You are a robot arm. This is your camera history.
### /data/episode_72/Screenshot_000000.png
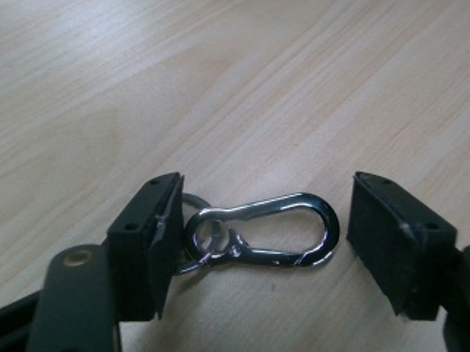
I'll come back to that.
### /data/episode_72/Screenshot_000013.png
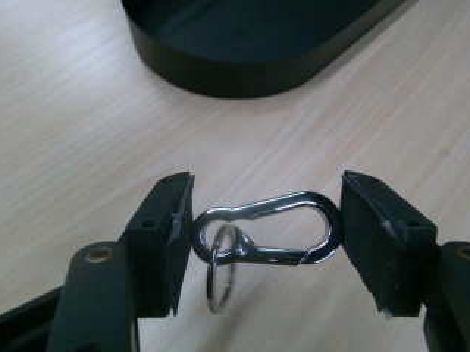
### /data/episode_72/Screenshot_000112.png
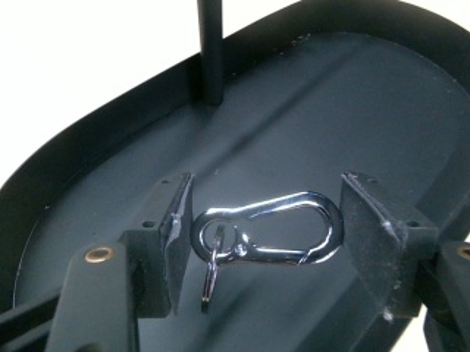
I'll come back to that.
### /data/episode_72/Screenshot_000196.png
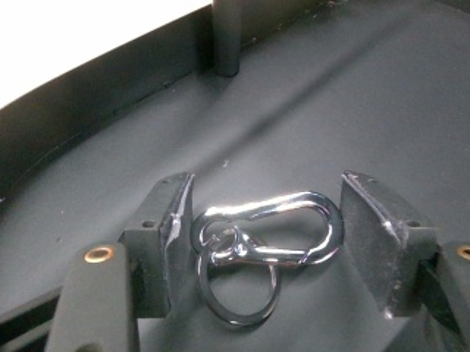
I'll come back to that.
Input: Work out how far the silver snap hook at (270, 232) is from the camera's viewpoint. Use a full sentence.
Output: The camera sees the silver snap hook at (270, 232) at a depth of 0.100 m.
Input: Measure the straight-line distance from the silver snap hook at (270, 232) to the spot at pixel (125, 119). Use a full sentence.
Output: Going straight from the silver snap hook at (270, 232) to the spot at pixel (125, 119) covers 0.081 m.
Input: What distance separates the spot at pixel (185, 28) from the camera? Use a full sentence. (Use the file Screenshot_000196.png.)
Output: From where the picture was taken, the spot at pixel (185, 28) is about 0.134 m away.
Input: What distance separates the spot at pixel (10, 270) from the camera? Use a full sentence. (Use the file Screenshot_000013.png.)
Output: The spot at pixel (10, 270) is at a depth of 0.147 m.
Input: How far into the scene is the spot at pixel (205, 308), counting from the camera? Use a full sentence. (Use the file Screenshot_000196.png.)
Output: The estimated depth of the spot at pixel (205, 308) from the camera is 0.105 m.
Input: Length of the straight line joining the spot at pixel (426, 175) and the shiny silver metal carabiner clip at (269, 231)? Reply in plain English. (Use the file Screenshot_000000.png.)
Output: Straight-line distance, the spot at pixel (426, 175) to the shiny silver metal carabiner clip at (269, 231): 0.065 m.
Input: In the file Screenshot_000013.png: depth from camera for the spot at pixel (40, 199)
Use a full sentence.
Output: The camera sees the spot at pixel (40, 199) at a depth of 0.165 m.
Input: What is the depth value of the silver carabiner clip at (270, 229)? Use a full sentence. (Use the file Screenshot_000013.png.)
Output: Measured from the camera, the silver carabiner clip at (270, 229) is 0.162 m away.
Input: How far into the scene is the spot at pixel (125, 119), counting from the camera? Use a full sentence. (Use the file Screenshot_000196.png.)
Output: The spot at pixel (125, 119) lies at roughly 0.138 m from the camera.
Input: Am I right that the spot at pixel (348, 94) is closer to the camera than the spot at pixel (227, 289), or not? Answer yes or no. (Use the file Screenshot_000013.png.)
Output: No.
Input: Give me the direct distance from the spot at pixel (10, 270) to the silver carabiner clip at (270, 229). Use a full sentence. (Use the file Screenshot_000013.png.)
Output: Measured point to point, the spot at pixel (10, 270) and the silver carabiner clip at (270, 229) are 0.124 m apart.
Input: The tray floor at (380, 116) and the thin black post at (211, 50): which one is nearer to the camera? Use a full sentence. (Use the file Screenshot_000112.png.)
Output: Of the tray floor at (380, 116) and the thin black post at (211, 50), the shallower in depth is the thin black post.
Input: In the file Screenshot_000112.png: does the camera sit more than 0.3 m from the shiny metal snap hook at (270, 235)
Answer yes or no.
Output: No.
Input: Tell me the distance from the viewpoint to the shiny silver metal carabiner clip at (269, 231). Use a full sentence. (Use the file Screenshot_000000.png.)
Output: The distance between the camera and the shiny silver metal carabiner clip at (269, 231) comes out to 0.111 m.
